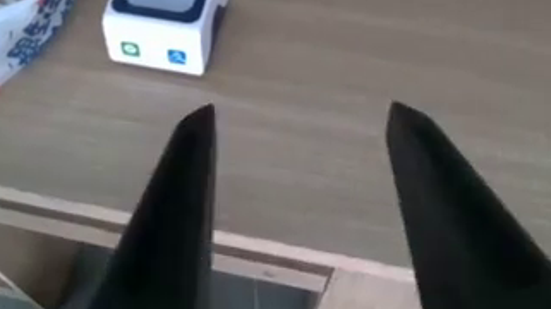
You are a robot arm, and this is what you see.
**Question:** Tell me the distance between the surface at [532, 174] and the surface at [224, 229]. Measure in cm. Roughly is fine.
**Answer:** About 27cm

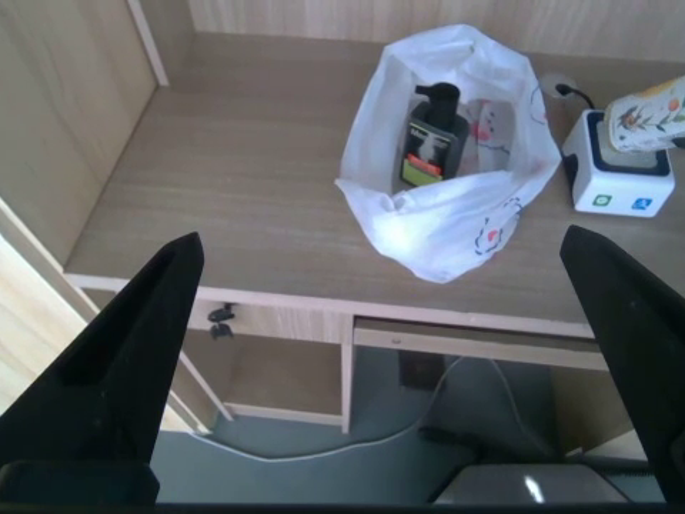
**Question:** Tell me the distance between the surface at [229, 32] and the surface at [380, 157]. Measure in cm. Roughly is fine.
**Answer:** About 39cm

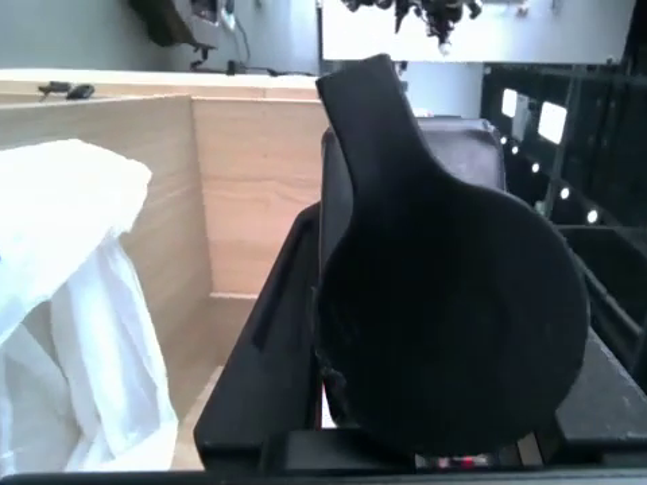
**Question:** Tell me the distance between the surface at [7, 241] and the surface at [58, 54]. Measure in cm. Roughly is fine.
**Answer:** About 141cm

